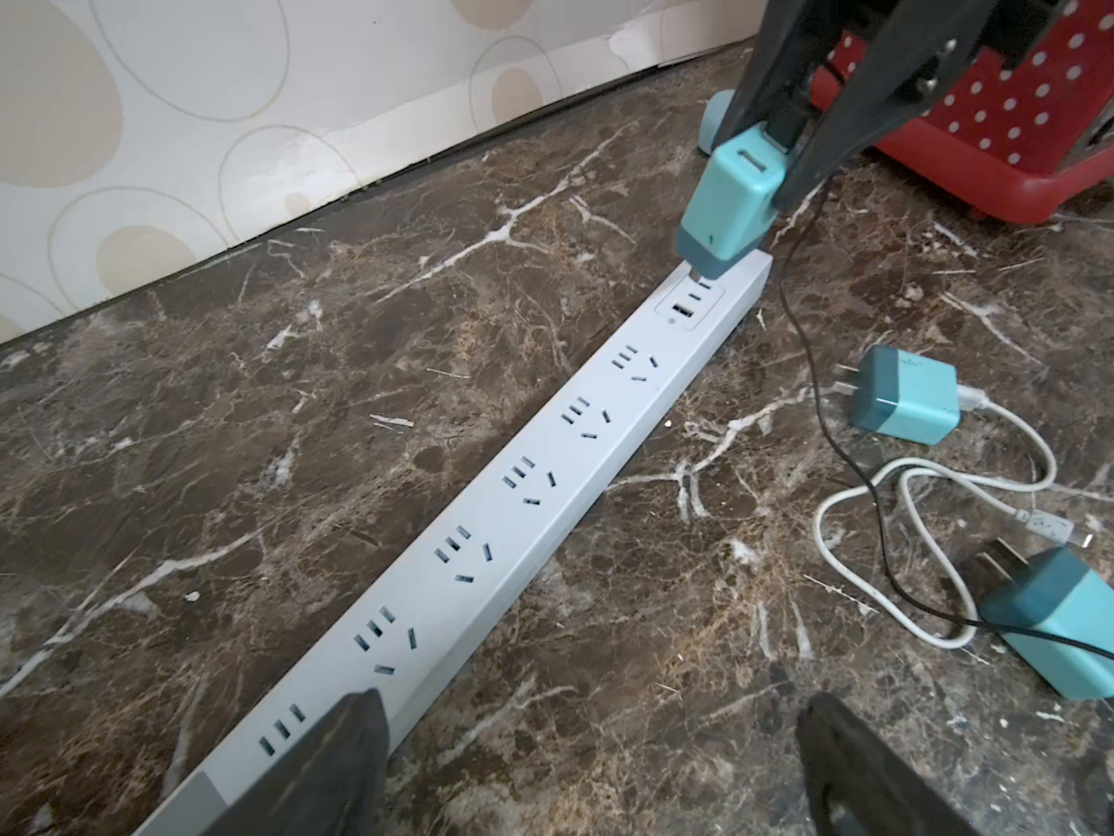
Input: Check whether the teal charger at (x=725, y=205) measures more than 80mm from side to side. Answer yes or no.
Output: no
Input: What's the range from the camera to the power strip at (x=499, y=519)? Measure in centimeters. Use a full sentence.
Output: The power strip at (x=499, y=519) appears at a camera distance of 21.9cm.
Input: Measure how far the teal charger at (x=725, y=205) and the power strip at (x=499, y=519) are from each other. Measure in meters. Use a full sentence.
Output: The Euclidean distance from the teal charger at (x=725, y=205) to the power strip at (x=499, y=519) measures 0.153m.
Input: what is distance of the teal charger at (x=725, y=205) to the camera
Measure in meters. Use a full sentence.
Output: The distance from the camera to the teal charger at (x=725, y=205) is 0.192m.
